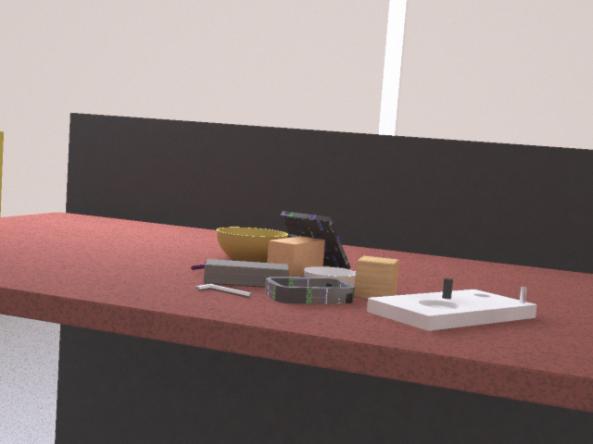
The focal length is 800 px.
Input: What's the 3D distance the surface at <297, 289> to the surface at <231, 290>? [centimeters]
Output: 8.3 cm
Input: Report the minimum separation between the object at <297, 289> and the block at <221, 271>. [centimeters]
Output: 2.0 cm
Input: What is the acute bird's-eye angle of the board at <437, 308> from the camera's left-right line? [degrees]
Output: 37°
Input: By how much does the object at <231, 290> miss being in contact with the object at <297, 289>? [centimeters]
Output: 2.2 cm
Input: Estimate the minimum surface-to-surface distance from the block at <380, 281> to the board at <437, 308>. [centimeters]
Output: 3.3 cm
